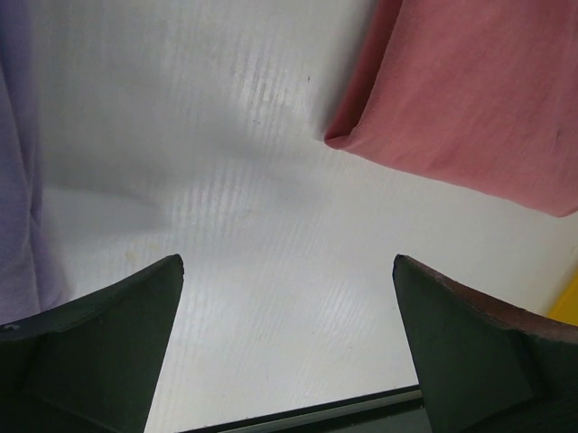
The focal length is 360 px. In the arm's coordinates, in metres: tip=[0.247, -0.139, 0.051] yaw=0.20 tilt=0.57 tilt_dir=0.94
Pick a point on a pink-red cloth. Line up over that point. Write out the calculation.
Pink-red cloth: at (461, 96)
Going straight down, the gripper lands at: (246, 219)
Offset right in the picture ≈ 0.106 m
Offset up in the picture ≈ 0.057 m
Picture right, in the arm's axes = (cos(yaw), sin(yaw)) = (cos(0.20), sin(0.20)) = (0.980, 0.199)
Picture up, in the arm's axes = (-sin(yaw), cos(yaw)) = (-0.199, 0.980)
Move = offset right × picture right + offset up × picture up = 0.106 × (0.980, 0.199) + 0.057 × (-0.199, 0.980) = (0.093, 0.077) m
Goal = tip + move = (0.247, -0.139) + (0.093, 0.077) = (0.340, -0.062) m
Distance to move = √(0.093² + 0.077²) = 0.121 m
Lined up before the move (within 0.02 m)? 0.121 ≥ 0.02, so no
